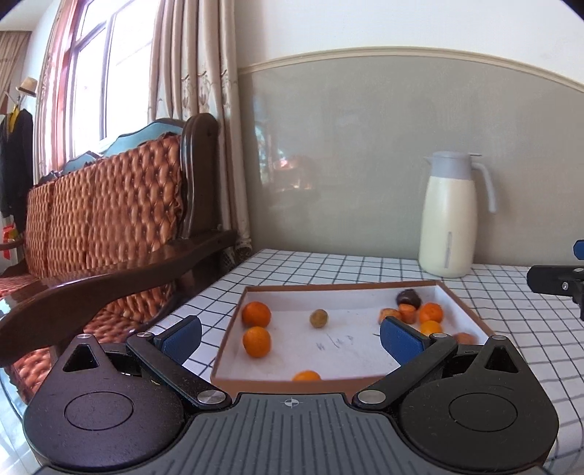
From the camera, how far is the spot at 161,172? Roughly 66.5cm
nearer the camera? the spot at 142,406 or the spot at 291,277 The spot at 142,406
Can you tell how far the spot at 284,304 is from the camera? Roughly 44.0cm
